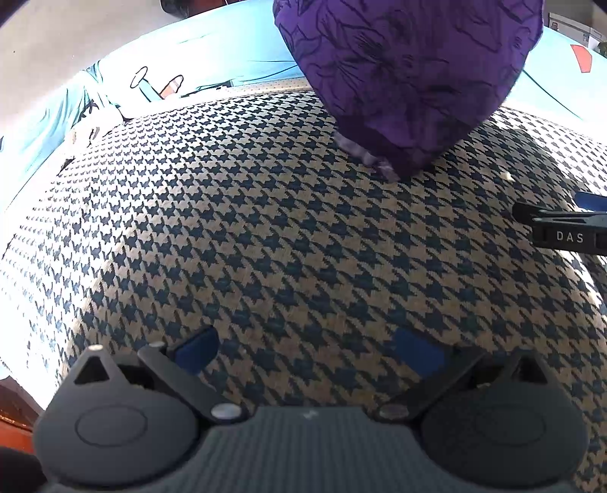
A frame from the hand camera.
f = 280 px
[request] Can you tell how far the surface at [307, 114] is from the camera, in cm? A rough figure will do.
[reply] It's roughly 31 centimeters from the lens.
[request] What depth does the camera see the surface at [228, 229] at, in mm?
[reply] Estimated at 215 millimeters.
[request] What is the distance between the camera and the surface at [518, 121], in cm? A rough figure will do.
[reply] Somewhere near 27 centimeters.
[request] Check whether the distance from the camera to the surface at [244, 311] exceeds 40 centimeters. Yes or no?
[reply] No.
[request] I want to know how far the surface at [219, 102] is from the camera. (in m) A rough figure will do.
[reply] About 0.38 meters from the camera.
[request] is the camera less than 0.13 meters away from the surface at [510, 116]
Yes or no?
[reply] No.
